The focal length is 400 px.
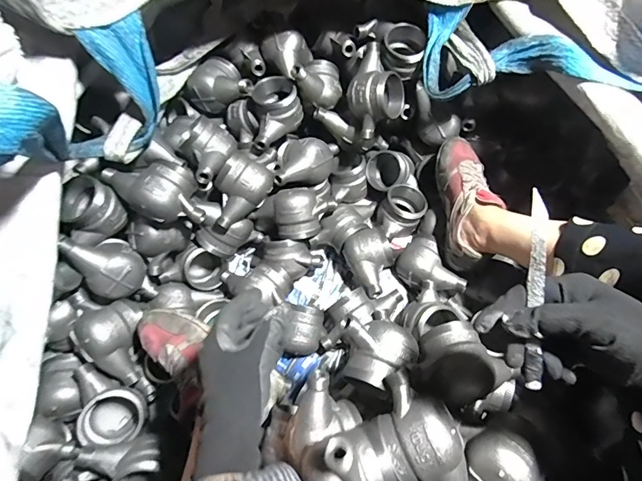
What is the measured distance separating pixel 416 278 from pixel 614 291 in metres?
0.408

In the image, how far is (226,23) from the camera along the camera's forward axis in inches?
32.37

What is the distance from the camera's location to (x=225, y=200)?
70.4 centimetres

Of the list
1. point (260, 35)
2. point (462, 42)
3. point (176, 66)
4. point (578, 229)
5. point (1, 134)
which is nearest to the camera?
point (1, 134)

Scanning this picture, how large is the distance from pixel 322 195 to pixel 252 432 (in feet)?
1.775

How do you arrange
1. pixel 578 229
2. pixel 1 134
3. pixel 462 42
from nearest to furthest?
pixel 1 134, pixel 578 229, pixel 462 42

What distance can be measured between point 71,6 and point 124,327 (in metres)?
0.442

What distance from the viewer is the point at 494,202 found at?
23.65 inches

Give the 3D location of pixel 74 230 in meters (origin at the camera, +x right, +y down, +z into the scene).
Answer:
(-0.377, -0.015, 0.657)

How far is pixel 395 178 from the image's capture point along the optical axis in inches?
31.72

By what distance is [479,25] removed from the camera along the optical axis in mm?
661

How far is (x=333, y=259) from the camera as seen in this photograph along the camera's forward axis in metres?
0.779

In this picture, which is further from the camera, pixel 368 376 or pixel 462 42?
pixel 462 42

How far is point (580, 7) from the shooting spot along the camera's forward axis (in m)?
0.531

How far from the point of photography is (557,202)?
30.10 inches

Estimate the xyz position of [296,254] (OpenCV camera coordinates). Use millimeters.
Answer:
(-42, 26, 725)

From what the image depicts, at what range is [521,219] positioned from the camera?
22.36 inches

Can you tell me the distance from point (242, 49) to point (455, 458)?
75.2 centimetres

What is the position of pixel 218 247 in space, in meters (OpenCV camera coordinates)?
(-0.180, 0.013, 0.732)

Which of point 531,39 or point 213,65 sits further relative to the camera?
point 213,65

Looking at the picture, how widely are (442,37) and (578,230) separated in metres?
0.402

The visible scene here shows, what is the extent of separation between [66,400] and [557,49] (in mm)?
885

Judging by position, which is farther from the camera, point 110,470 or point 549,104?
point 549,104
